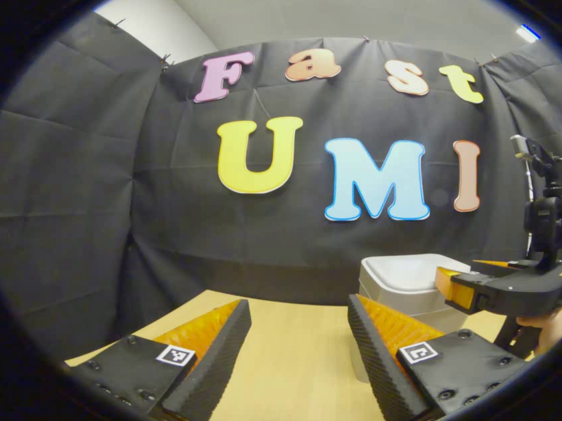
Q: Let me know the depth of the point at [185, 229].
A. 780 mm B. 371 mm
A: A. 780 mm
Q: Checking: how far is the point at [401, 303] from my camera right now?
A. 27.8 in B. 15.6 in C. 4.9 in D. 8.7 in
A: D. 8.7 in
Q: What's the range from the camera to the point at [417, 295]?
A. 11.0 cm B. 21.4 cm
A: B. 21.4 cm
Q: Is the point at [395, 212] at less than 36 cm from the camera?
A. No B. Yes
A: A. No
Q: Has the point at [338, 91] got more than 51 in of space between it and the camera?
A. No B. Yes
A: A. No
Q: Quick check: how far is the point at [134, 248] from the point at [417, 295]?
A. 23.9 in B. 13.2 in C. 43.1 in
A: C. 43.1 in
